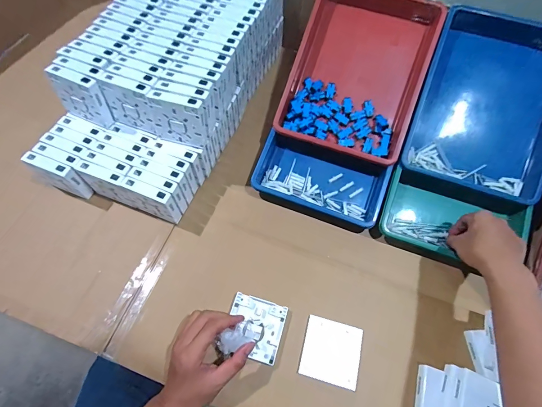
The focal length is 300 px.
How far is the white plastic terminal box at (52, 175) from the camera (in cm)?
53.6
